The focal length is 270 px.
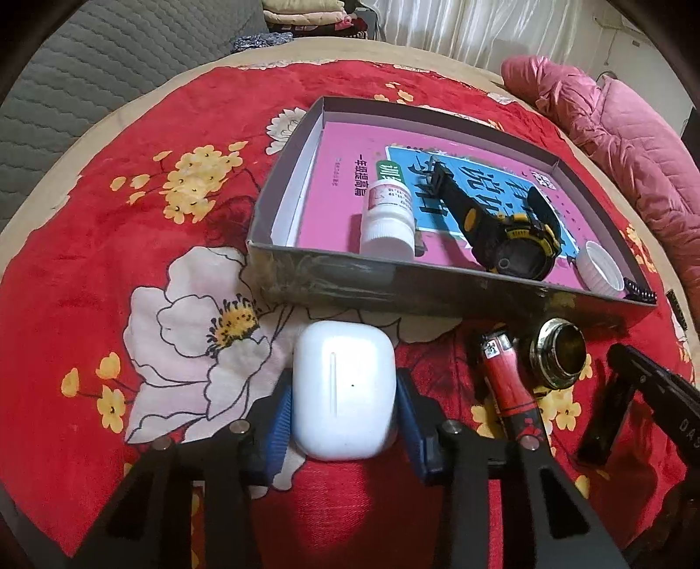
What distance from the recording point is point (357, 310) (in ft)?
0.413

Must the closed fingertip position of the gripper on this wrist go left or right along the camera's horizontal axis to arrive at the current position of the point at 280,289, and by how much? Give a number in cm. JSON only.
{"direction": "left", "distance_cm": 2.9}

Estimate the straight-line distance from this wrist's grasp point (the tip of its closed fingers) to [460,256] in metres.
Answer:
0.091

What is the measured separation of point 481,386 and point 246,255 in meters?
0.135

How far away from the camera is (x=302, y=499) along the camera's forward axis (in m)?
0.082

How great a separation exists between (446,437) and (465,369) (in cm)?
5.5

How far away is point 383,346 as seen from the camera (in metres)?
0.108

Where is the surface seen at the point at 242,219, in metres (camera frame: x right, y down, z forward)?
(-0.062, -0.051, 0.144)

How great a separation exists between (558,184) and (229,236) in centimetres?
35.8

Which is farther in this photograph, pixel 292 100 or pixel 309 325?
pixel 292 100

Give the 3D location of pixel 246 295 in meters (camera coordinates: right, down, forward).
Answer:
(-0.045, -0.005, 0.114)

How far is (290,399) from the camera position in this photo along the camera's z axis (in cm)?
9.9

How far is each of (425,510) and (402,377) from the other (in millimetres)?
59

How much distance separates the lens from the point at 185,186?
16.3 cm

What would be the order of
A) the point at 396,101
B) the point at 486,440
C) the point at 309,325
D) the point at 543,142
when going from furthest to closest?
the point at 543,142 > the point at 396,101 > the point at 309,325 > the point at 486,440

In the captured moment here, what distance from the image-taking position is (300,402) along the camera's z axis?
9.5 cm

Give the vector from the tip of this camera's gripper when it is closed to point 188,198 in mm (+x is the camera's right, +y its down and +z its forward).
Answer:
(-115, -113, 29)

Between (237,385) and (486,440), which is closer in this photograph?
(486,440)

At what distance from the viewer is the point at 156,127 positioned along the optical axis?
0.687 feet

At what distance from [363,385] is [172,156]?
0.235 metres

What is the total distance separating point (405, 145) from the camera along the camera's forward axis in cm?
21.3

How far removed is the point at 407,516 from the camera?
0.080m

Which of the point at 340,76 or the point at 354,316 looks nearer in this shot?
the point at 354,316

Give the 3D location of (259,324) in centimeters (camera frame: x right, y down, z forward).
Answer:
(-3.9, 0.8, 11.6)

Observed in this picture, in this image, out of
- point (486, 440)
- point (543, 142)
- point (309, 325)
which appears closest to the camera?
point (486, 440)

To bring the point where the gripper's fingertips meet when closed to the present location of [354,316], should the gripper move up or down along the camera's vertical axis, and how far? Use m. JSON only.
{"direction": "up", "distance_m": 0.030}

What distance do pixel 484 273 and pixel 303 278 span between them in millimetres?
73
